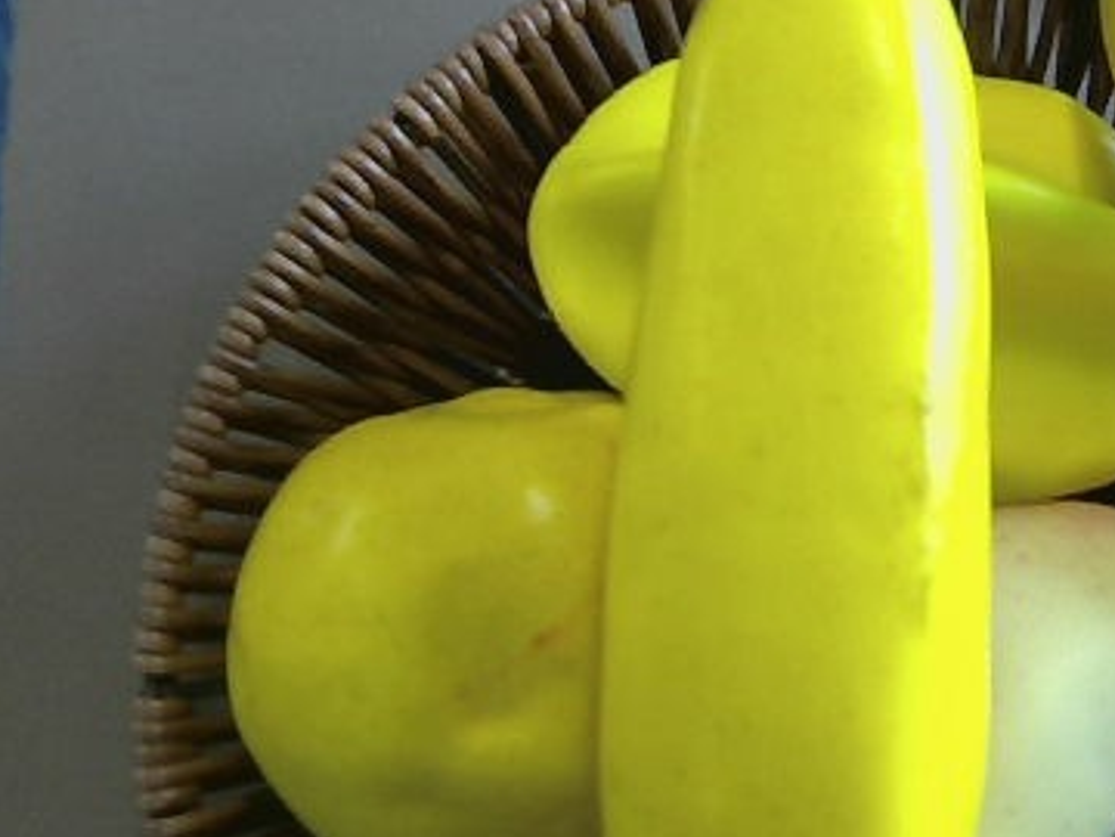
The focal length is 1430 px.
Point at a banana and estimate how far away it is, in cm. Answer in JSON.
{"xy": [794, 733], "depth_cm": 14.0}
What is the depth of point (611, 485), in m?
0.177
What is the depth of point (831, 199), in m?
0.157
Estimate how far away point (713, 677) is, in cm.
14.5
